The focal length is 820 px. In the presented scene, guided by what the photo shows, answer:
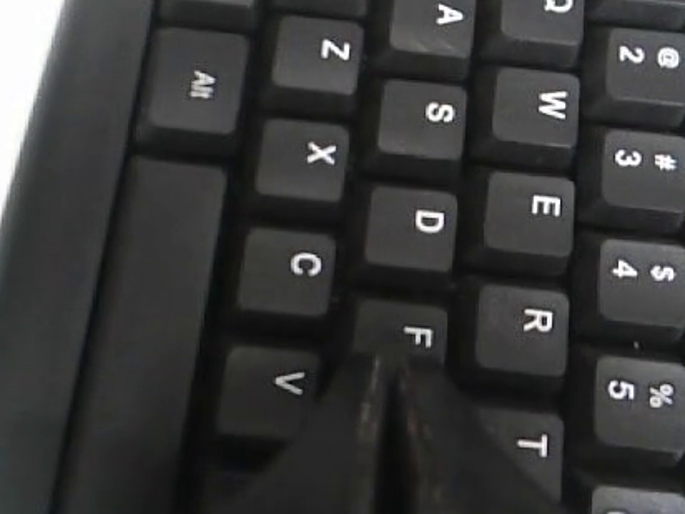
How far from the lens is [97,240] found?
5.41 inches

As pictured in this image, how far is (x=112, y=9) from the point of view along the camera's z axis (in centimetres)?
14.7

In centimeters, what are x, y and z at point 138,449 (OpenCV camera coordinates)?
(-3.1, 2.9, 12.8)

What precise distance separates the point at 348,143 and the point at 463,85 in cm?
2.3

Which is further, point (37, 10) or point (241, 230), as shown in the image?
point (37, 10)

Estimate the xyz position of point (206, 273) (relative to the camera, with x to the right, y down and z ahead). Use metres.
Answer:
(-0.022, 0.003, 0.133)

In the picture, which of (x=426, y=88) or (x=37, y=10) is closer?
(x=426, y=88)

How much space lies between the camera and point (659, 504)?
0.124 meters

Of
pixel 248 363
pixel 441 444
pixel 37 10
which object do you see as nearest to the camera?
pixel 441 444

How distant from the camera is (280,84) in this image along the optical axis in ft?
0.458

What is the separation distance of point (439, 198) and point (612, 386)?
40 millimetres

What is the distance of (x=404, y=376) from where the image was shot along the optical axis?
10.7cm

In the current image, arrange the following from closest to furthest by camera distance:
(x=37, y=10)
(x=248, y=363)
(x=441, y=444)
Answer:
1. (x=441, y=444)
2. (x=248, y=363)
3. (x=37, y=10)

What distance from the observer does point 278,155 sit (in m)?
0.137

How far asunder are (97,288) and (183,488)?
1.37 inches

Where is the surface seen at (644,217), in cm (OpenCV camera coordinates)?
(5.0, -0.7, 13.5)

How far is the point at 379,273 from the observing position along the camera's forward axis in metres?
0.133

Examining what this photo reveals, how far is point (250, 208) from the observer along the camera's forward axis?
136 mm

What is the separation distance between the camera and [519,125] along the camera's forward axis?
0.138 m

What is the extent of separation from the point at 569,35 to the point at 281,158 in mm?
55

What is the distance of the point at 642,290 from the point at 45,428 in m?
0.097

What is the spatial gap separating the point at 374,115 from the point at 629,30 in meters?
0.048
